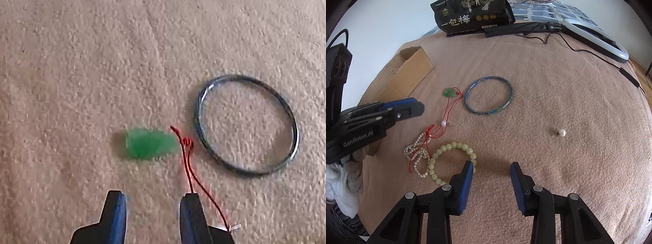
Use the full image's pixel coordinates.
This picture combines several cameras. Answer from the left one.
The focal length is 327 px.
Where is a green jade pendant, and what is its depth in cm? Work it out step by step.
Pixel: (149, 146)
Endpoints: (123, 143), (178, 145)
Size in pixels = √((178 − 123)² + (145 − 143)²) = 55 px
True size ≈ 3.0 cm
Distance = focal length × true size ÷ size in pixels = 327 × 3.0 ÷ 55 = 17.8 cm
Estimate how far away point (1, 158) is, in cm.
15.3
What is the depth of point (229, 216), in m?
0.16
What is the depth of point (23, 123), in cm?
16.5
